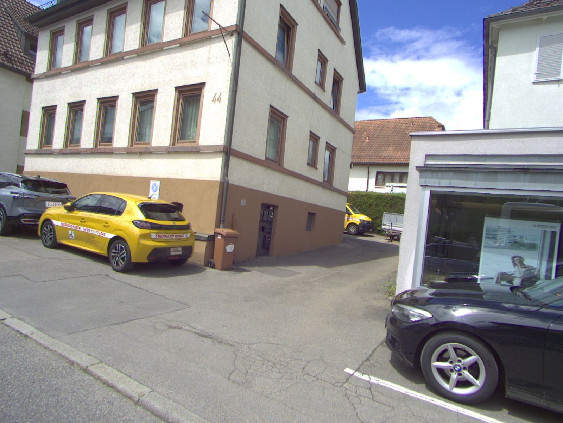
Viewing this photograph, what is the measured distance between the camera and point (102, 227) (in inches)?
269

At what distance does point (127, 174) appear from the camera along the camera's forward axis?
10.4 metres

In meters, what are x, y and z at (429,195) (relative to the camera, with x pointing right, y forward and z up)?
(2.43, 5.80, 0.25)

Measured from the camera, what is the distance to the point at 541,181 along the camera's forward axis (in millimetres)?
4784

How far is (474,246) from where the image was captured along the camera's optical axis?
35.1 feet

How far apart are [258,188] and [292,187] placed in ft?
6.65

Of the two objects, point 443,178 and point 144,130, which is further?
point 144,130

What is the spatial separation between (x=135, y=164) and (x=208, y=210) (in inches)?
128

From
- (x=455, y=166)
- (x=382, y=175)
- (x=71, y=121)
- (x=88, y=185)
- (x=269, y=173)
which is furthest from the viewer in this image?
(x=382, y=175)

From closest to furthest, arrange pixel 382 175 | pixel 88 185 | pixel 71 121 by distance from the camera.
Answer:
pixel 88 185, pixel 71 121, pixel 382 175

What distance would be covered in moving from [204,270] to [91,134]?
6941 mm

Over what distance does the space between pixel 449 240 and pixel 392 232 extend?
914 centimetres

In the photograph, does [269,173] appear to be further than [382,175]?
No

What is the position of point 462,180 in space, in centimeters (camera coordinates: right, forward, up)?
(270, 527, 44)

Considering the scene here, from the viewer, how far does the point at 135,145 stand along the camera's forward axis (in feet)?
33.9

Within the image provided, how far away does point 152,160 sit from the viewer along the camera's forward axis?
386 inches

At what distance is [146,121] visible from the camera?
1064cm

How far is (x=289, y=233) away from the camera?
11.7m

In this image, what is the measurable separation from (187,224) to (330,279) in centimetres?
367

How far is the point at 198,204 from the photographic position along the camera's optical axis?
8.76m

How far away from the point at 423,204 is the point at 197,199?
5.38 metres

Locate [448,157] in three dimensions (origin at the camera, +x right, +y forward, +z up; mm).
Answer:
(2847, 6038, 875)

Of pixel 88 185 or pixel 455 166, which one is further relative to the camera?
pixel 88 185
